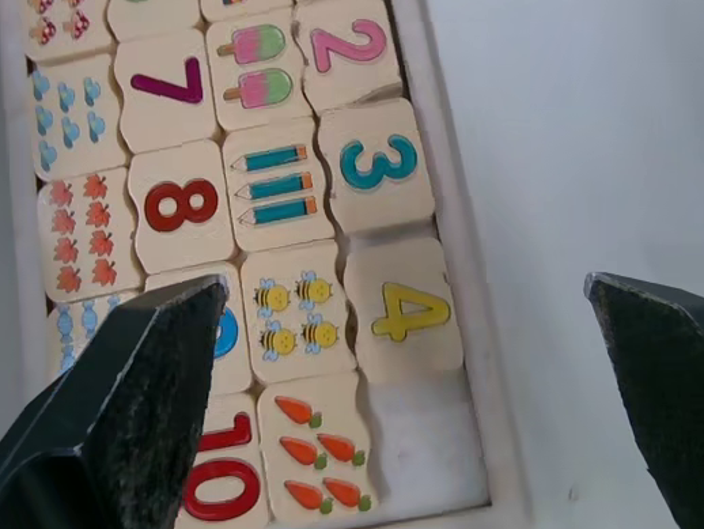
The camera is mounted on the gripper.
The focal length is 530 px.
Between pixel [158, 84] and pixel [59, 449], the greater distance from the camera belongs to pixel [158, 84].
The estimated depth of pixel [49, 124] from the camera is 15.6 cm.
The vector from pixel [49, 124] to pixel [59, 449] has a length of 13.1 cm.
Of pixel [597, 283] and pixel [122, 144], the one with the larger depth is pixel [122, 144].
